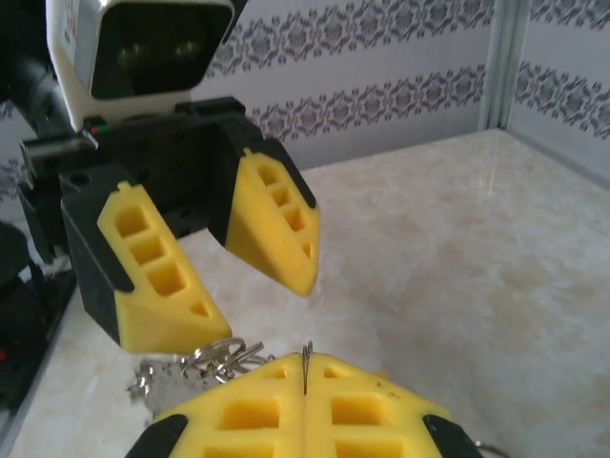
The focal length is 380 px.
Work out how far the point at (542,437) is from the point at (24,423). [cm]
43.7
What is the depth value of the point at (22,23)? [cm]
16.3
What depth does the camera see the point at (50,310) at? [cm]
44.3
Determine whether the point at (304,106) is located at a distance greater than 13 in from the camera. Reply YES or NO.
YES
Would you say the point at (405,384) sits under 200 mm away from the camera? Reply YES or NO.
NO
